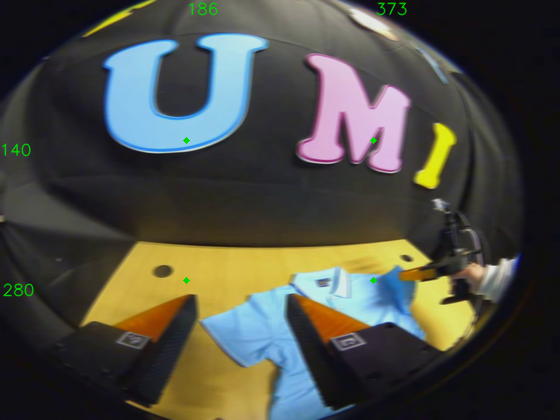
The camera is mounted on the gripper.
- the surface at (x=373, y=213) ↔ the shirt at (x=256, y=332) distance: 50 cm
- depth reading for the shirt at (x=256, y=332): 29 cm
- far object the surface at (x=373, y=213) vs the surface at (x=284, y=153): the surface at (x=373, y=213)
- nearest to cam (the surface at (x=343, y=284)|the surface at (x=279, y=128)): the surface at (x=279, y=128)
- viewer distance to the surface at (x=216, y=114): 28 cm
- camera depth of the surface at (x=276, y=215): 48 cm
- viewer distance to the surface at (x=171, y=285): 37 cm
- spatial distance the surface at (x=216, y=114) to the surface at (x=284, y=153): 16 cm
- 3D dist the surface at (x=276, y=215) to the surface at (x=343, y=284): 27 cm
